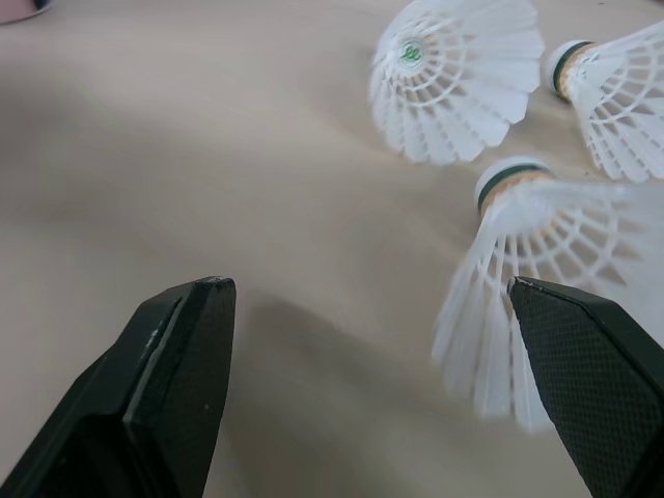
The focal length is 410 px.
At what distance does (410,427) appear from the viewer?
0.314ft

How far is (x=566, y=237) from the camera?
12.9cm

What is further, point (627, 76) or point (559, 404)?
point (627, 76)

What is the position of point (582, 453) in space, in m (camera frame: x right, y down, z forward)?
(0.045, 0.037, 0.073)

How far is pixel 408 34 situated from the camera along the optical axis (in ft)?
0.563

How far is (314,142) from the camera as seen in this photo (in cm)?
17.3

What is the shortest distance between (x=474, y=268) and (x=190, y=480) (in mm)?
93

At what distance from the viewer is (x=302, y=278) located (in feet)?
0.399

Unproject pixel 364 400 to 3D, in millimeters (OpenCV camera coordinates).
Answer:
(7, 37, 100)

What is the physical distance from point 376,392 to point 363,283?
33 mm

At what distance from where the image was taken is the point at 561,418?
0.258ft

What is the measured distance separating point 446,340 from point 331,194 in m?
0.068

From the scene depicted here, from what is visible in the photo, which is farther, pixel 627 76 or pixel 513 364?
pixel 627 76

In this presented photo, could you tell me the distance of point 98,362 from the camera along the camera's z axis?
0.204ft

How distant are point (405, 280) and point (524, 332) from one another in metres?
0.039

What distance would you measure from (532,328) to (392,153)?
105 millimetres

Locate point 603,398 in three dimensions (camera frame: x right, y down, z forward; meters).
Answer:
(0.045, 0.025, 0.067)

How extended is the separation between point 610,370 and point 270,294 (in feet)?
0.269

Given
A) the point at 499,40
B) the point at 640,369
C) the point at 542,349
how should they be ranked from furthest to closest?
the point at 499,40
the point at 542,349
the point at 640,369

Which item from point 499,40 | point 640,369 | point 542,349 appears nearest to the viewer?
point 640,369

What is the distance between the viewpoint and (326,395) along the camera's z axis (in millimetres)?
100

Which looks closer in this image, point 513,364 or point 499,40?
point 513,364

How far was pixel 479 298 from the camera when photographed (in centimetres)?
12.0
